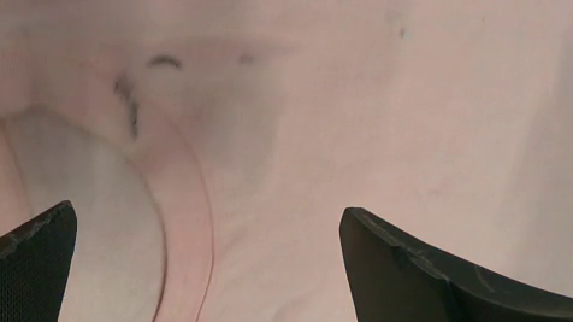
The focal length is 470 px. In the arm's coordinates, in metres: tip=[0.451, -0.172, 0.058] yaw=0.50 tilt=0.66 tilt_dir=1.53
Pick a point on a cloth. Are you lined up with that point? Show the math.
Cloth: pixel (295, 45)
Going straight down, the gripper lands at: (174, 174)
Offset right in the image ≈ 0.050 m
Offset up in the image ≈ 0.047 m
Image right, in the arm's axes = (cos(yaw), sin(yaw)) = (cos(0.50), sin(0.50)) = (0.878, 0.479)
Image up, in the arm's axes = (-sin(yaw), cos(yaw)) = (-0.479, 0.878)
Move = offset right × image right + offset up × image up = 0.050 × (0.878, 0.479) + 0.047 × (-0.479, 0.878) = (0.021, 0.065) m
Goal = tip + move = (0.451, -0.172) + (0.021, 0.065) = (0.472, -0.107) m
Length of the move = √(0.021² + 0.065²) = 0.068 m
Lined up (within 0.02 m)? 0.068 ≥ 0.02, so no
